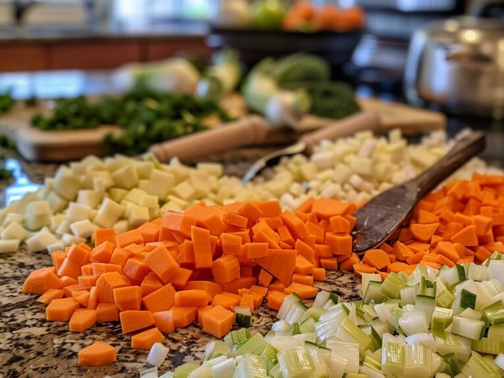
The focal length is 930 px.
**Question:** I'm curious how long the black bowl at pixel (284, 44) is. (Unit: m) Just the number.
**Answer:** 0.26

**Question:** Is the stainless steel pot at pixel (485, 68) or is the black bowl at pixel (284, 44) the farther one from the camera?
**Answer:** black bowl

